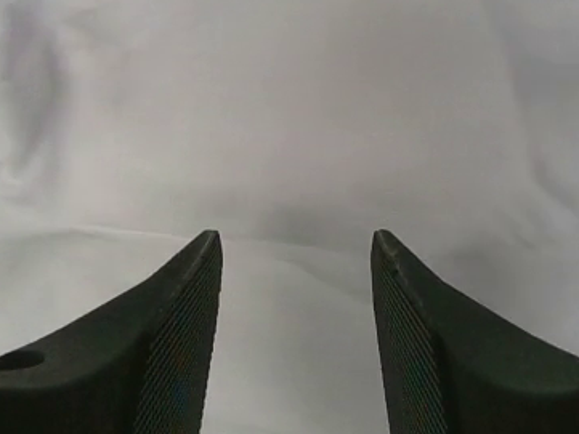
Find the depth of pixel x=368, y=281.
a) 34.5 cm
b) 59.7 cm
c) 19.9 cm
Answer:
c) 19.9 cm
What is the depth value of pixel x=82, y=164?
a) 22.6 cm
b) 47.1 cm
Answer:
a) 22.6 cm
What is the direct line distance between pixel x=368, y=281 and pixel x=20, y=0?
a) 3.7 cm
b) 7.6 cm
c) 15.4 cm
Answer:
c) 15.4 cm
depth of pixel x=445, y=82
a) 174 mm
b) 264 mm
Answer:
a) 174 mm
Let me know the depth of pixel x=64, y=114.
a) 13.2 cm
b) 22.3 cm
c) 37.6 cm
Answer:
b) 22.3 cm
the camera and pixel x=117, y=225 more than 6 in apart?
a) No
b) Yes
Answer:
b) Yes
